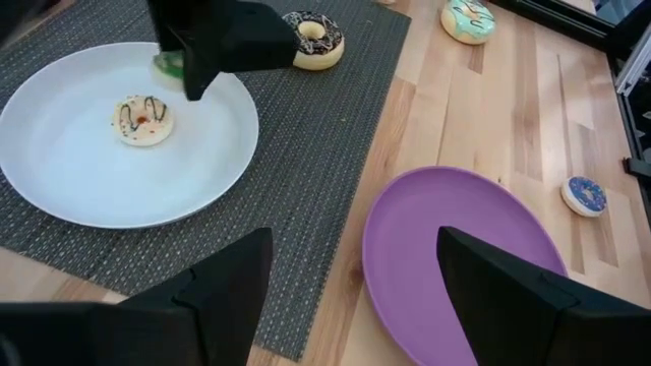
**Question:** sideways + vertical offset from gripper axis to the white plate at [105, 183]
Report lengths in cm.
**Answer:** 18.9 centimeters to the left, then 3.1 centimeters down

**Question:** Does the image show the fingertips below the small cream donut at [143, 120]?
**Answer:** yes

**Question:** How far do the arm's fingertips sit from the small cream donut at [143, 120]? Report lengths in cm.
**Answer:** ~24.6 centimeters

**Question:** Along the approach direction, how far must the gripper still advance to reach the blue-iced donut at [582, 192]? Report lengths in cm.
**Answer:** ~25.1 centimeters

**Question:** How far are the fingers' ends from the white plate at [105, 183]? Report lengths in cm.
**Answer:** ~24.3 centimeters

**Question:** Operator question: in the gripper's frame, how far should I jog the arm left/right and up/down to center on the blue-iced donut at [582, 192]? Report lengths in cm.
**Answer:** 27.8 centimeters to the right, then 7.7 centimeters down

